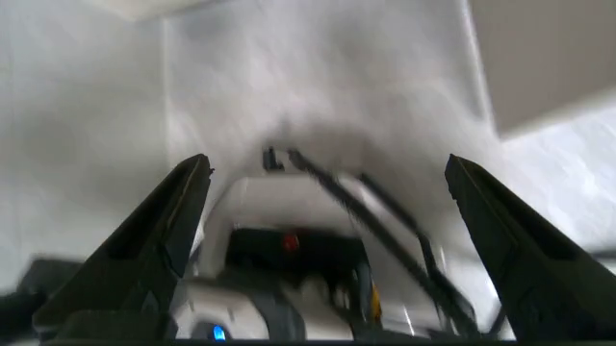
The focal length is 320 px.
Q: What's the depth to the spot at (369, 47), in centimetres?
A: 73.9 centimetres
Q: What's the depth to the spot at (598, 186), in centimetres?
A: 55.3 centimetres
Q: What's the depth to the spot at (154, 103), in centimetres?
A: 93.4 centimetres
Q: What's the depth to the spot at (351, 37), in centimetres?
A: 75.4 centimetres
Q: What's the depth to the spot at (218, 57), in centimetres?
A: 91.9 centimetres
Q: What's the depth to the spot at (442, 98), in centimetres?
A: 66.9 centimetres
